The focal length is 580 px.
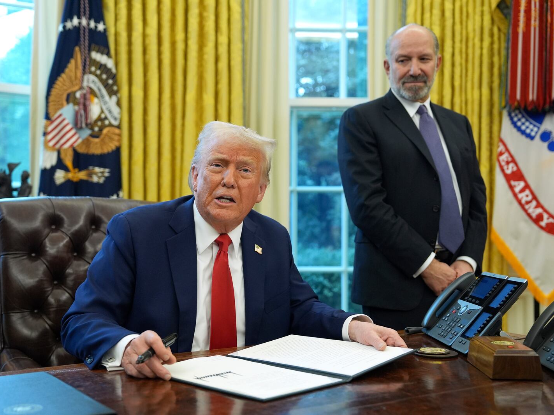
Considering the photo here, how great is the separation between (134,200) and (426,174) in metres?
1.23

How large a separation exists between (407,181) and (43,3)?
234 cm

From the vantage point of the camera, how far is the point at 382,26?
12.4ft

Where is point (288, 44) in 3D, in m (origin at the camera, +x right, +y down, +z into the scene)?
(0.07, -1.04, 3.71)

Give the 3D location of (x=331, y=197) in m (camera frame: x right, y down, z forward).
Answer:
(0.38, -0.07, 4.02)

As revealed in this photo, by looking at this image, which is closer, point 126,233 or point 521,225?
point 126,233

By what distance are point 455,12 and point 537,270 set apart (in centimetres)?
170

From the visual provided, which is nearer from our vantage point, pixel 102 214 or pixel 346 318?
pixel 346 318

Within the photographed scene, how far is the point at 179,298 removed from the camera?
161 centimetres

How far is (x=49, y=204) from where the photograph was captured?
6.81 ft

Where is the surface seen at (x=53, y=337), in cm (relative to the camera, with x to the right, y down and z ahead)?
(-76, 44, 197)

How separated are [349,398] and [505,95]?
308 cm

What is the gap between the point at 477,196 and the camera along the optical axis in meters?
2.66

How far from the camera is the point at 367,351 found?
4.52ft

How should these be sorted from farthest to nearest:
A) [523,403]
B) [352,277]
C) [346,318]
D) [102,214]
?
[352,277] → [102,214] → [346,318] → [523,403]

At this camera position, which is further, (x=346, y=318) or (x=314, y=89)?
(x=314, y=89)

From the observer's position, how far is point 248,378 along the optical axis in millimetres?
1139

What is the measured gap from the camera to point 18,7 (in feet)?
11.3

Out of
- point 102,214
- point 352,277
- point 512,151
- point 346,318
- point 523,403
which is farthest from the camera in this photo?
point 512,151

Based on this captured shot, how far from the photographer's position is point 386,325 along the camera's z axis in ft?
7.98

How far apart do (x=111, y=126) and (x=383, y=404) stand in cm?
271

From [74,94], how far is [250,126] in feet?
3.52

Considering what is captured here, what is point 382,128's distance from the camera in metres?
2.53
